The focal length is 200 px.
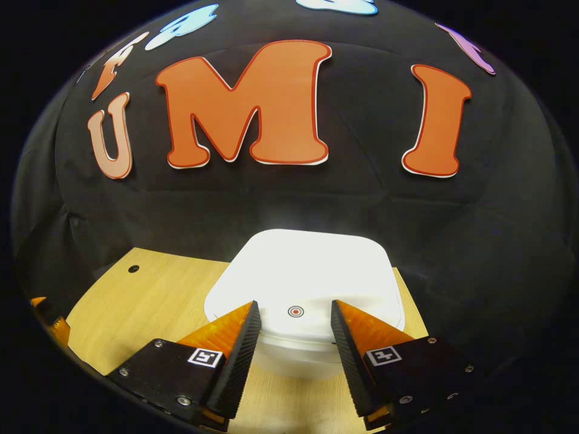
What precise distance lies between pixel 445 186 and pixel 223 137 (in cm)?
48.6

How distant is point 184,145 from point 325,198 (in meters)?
0.326

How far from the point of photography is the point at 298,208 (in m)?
0.419

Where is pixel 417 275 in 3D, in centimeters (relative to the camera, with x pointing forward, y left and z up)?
(49.7, -41.5, -21.2)

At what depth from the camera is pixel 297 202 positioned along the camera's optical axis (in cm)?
41.0

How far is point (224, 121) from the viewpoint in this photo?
0.300m

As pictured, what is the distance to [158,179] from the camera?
1.311 feet

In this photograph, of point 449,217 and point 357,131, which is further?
point 449,217

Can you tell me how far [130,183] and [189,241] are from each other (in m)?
0.291

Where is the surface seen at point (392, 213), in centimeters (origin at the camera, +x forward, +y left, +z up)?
(39.4, -23.6, 1.1)

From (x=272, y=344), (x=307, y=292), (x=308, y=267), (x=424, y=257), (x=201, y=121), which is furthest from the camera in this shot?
(x=424, y=257)

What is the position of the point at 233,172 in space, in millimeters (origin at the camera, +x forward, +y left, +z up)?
(376, 117, 106)

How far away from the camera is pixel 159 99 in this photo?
26.2 cm

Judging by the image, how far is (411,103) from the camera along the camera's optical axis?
0.777 feet

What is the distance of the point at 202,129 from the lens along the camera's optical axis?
0.308 m

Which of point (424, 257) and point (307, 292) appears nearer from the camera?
point (307, 292)

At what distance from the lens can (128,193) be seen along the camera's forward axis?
446mm

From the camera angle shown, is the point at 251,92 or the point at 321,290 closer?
the point at 321,290

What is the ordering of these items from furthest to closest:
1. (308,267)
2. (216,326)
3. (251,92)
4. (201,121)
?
1. (201,121)
2. (251,92)
3. (308,267)
4. (216,326)

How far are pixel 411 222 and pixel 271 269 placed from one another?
0.372 meters

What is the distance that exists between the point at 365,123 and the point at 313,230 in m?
0.293

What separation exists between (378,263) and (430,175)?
0.882 ft

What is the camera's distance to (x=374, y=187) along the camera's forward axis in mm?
361
